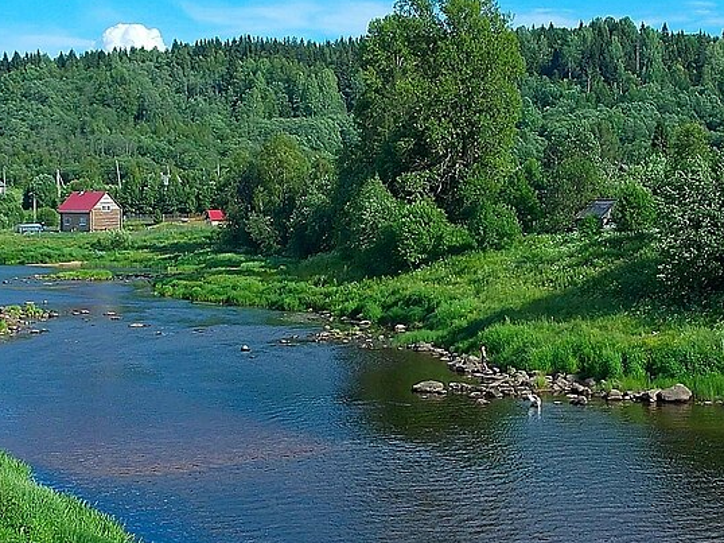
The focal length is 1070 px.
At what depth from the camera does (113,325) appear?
46.7m

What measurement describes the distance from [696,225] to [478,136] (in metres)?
26.0

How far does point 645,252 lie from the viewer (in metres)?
40.6

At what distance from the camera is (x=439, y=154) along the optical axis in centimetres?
5936

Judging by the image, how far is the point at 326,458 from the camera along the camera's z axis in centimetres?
2421

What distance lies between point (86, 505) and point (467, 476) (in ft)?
26.1

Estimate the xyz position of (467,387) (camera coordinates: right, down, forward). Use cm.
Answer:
(315, 345, 3184)

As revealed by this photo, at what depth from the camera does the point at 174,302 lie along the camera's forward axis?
56.6 m

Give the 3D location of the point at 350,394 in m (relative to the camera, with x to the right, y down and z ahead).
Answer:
(-0.34, 3.62, 31.50)

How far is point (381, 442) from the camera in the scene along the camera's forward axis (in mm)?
25737

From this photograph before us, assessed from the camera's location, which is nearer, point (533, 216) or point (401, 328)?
point (401, 328)

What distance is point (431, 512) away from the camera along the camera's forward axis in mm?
20227

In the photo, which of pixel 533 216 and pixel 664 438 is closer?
pixel 664 438

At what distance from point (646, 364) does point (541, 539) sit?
14.0 meters

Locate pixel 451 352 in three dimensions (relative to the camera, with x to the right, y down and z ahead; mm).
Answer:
(3204, 2892, 38234)

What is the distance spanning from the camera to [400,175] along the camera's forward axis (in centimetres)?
6011

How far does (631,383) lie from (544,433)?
5.50 meters

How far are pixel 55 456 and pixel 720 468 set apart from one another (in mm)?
14863

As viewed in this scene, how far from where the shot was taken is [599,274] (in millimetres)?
40136

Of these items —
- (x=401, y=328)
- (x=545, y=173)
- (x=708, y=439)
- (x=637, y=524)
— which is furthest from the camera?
(x=545, y=173)

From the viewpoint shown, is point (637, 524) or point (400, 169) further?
point (400, 169)

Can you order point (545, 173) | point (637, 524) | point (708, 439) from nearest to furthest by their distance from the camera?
point (637, 524), point (708, 439), point (545, 173)

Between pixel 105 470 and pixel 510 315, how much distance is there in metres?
19.4
